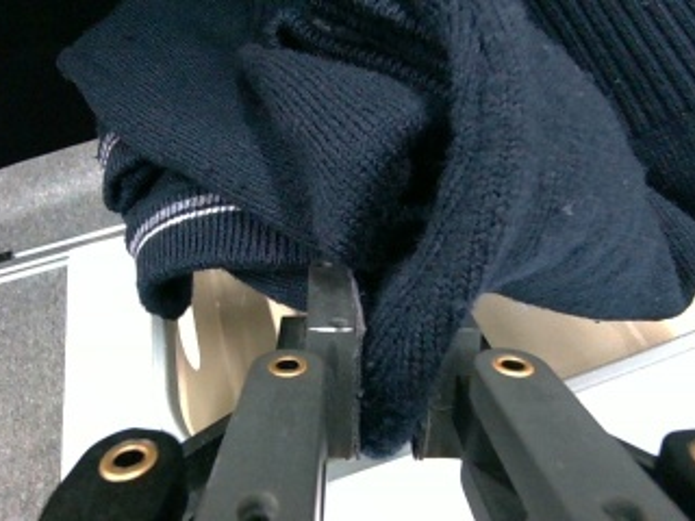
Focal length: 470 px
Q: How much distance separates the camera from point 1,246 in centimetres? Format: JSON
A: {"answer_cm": 114}
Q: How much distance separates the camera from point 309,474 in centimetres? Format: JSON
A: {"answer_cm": 5}
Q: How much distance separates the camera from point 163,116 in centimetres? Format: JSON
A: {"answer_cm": 11}
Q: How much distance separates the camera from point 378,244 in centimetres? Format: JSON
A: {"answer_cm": 9}
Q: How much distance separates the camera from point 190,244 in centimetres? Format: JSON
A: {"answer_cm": 11}
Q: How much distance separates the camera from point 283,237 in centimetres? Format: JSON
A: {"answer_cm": 10}
